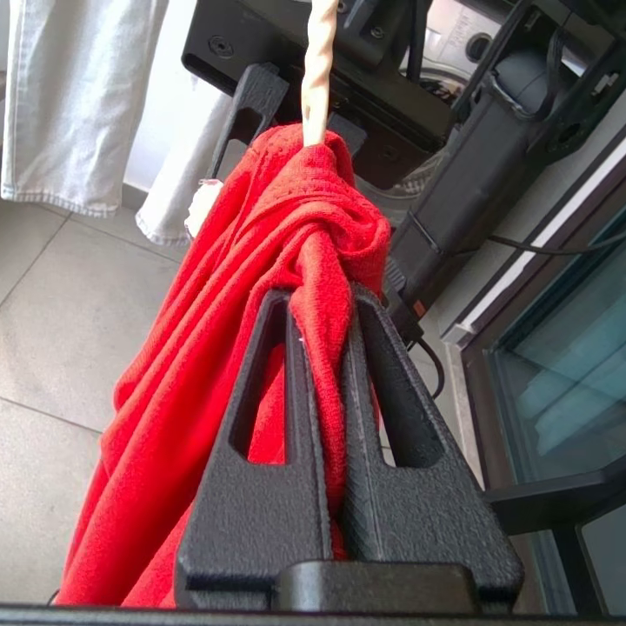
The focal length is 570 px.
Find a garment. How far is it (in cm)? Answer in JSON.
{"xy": [80, 40], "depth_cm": 80.8}
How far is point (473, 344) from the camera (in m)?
1.713
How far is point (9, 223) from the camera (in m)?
1.440
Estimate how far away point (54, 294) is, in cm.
133.9
